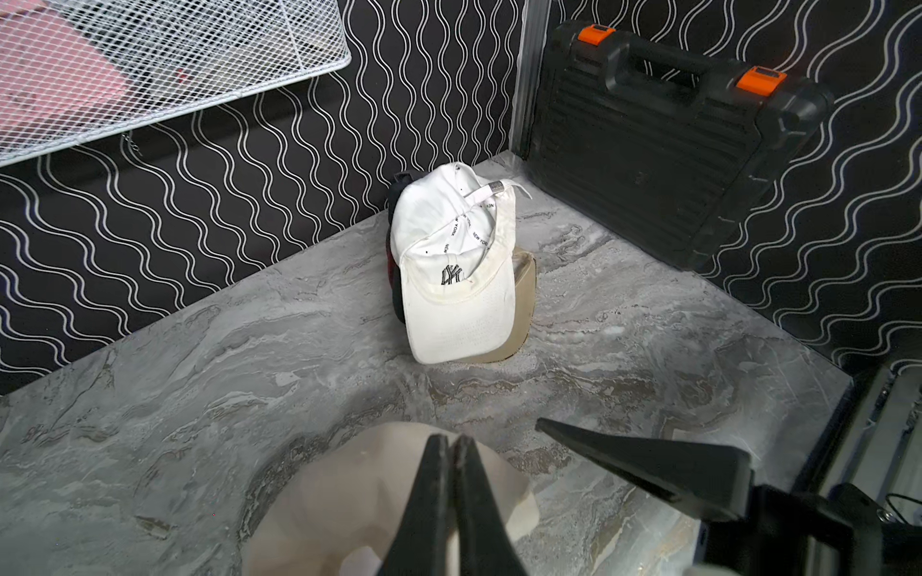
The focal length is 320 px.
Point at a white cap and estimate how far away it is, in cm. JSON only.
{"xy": [453, 229], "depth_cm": 40.7}
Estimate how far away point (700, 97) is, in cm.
41.0
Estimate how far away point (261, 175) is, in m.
0.517
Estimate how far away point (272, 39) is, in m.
0.323
